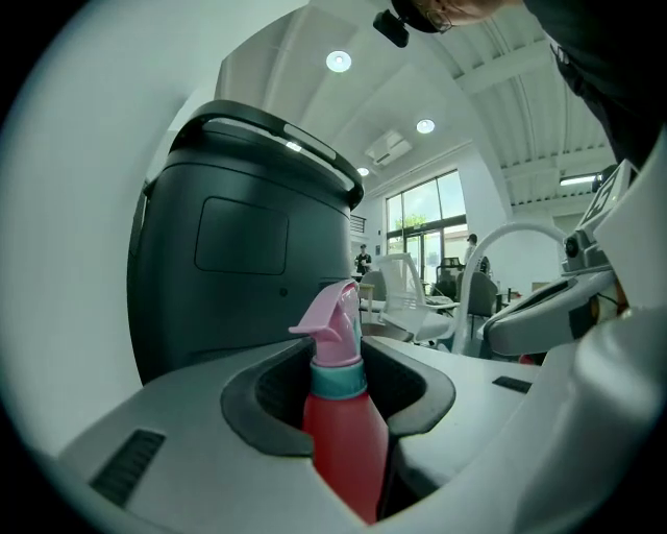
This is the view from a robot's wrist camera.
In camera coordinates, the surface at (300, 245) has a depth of 33 centimetres.
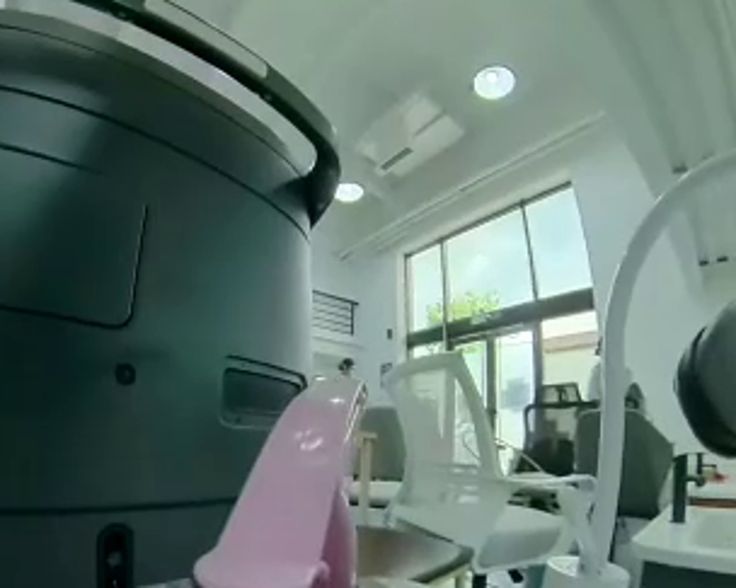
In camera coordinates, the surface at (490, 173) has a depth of 569 centimetres.
